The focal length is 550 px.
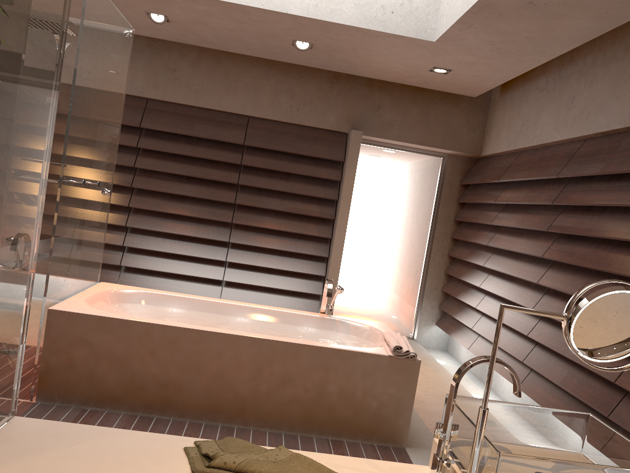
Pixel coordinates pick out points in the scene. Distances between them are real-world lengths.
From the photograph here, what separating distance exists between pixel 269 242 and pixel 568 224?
107 inches

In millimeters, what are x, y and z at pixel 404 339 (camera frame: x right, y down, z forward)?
(533, 613, 3246)

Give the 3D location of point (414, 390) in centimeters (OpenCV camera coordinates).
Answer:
(55, 85, 301)

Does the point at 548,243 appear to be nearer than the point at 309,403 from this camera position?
No

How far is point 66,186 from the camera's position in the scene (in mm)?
2852

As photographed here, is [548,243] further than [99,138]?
Yes

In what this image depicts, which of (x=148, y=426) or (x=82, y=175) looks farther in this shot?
(x=82, y=175)

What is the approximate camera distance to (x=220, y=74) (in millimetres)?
5223

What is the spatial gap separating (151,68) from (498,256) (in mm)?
3620

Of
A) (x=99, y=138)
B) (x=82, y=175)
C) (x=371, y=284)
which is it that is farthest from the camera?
(x=371, y=284)

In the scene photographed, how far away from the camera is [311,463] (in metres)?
1.29

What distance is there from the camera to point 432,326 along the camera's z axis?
19.1 feet

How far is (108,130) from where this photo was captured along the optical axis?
340 cm

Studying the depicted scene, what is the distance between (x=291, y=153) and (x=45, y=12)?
4.20m

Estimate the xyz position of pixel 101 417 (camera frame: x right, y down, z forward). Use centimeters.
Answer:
(-110, 93, 280)

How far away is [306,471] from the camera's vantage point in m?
1.27

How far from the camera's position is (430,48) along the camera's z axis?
156 inches

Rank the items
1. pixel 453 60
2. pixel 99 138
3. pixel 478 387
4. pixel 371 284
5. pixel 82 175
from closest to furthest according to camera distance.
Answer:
pixel 82 175 < pixel 99 138 < pixel 453 60 < pixel 478 387 < pixel 371 284

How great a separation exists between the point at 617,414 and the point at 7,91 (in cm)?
306

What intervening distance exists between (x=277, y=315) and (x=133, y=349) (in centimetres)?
111

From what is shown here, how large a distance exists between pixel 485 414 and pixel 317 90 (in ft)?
15.0

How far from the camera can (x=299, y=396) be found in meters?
2.96

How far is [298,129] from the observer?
538 centimetres
